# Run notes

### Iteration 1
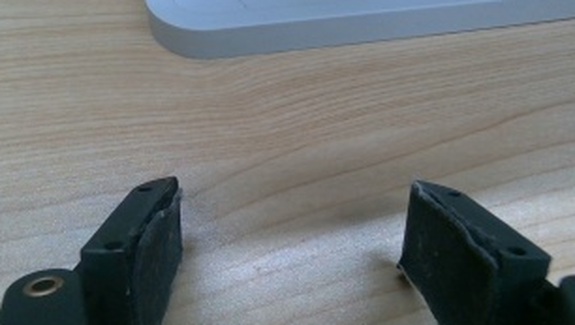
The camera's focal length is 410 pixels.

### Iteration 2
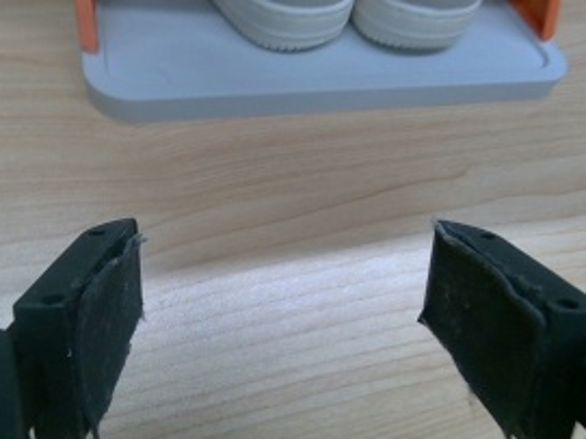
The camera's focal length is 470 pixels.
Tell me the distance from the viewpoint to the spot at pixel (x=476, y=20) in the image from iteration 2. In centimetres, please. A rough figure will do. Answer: 27
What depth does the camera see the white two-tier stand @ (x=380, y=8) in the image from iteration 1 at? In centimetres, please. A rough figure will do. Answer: 16
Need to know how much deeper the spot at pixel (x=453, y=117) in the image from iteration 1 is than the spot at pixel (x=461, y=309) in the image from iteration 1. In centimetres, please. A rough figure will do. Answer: 7
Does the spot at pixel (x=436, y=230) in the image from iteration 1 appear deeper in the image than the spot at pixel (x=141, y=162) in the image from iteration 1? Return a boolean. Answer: False
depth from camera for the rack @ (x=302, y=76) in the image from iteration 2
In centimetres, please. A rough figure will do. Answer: 22
